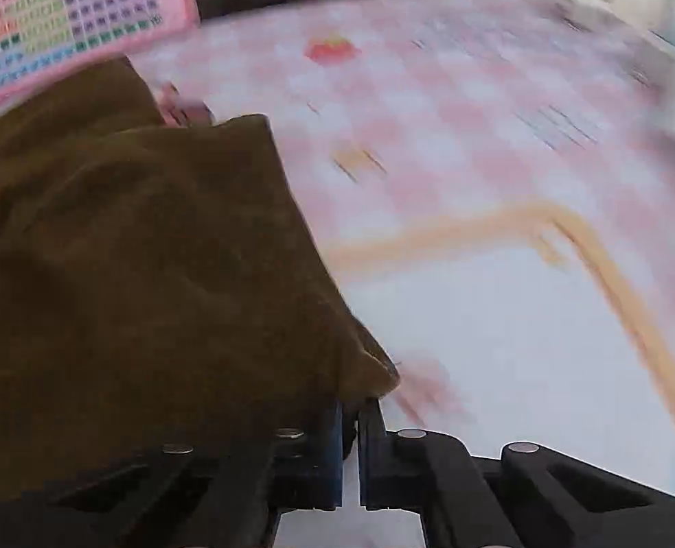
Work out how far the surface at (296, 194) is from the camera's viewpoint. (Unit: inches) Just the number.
10.0
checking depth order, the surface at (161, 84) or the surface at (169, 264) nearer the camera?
surface at (169, 264)
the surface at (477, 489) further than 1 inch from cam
yes
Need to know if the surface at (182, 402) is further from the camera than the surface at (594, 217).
no
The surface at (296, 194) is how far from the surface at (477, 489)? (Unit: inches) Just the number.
7.9
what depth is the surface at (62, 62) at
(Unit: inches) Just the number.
15.2
